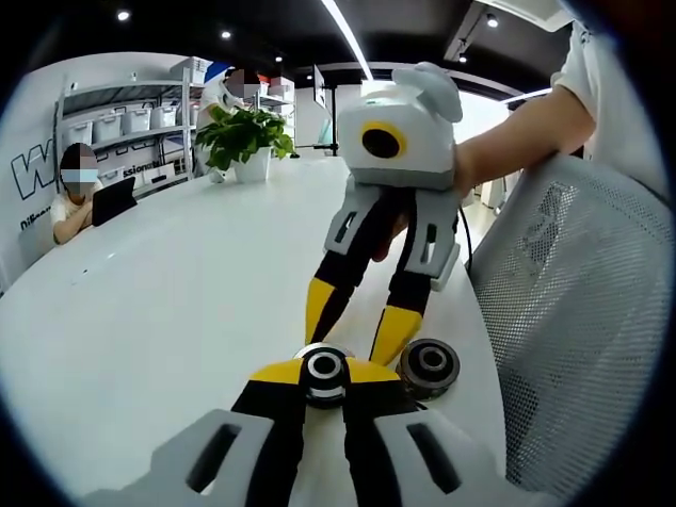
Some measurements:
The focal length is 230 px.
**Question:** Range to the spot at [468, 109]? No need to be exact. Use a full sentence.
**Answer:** From the viewpoint of this photo, the spot at [468, 109] is 4.0 metres away.

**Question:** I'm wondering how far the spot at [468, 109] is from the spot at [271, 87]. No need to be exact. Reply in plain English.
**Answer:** Straight-line distance, the spot at [271, 87] to the spot at [468, 109]: 4.6 metres.

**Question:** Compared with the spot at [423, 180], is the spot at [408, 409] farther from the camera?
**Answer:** No

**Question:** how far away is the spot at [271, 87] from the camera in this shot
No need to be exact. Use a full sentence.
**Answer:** Looking through the camera, the spot at [271, 87] is about 3.4 metres away.

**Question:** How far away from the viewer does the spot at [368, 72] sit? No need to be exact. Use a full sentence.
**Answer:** The camera is separated from the spot at [368, 72] by 3.8 metres.

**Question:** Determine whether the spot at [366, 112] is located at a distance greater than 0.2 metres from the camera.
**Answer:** No

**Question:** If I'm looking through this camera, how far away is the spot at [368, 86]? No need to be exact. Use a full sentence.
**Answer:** Measured from the camera, the spot at [368, 86] is 4.4 metres away.

